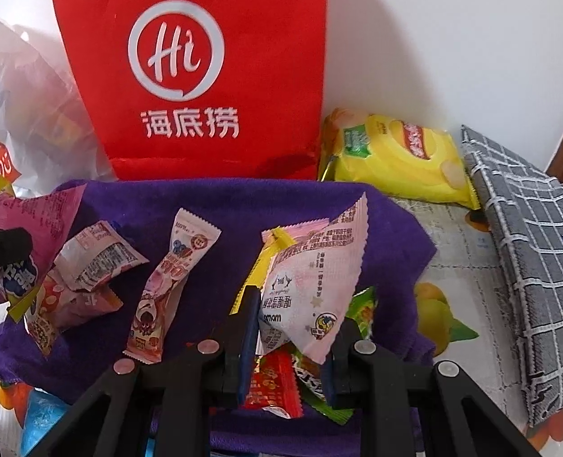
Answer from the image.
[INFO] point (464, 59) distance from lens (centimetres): 24.1
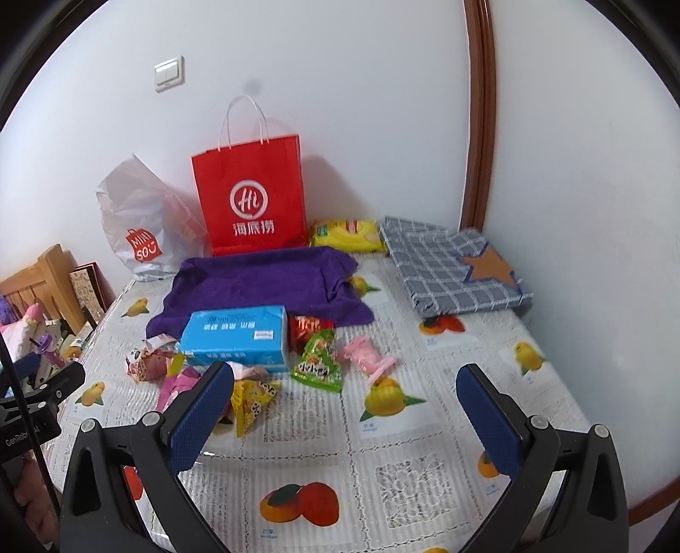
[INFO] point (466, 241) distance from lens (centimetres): 60.5
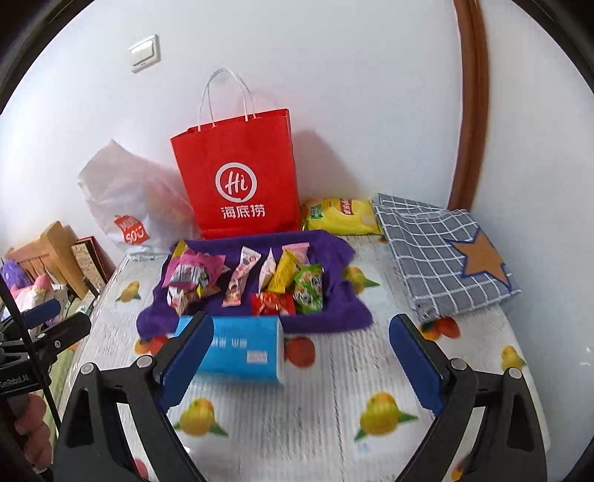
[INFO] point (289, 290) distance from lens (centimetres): 36.9
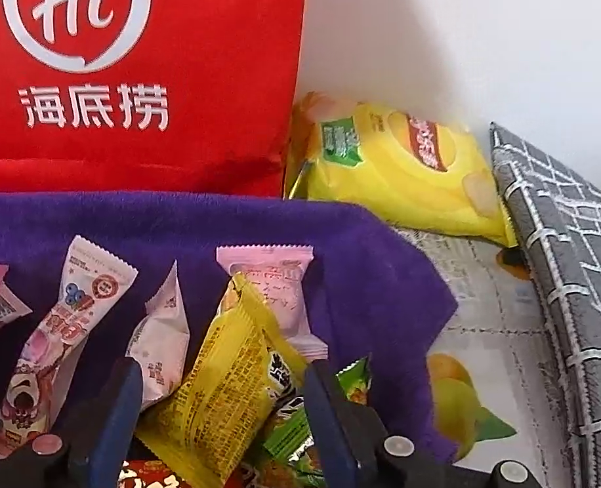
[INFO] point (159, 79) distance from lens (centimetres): 18.5
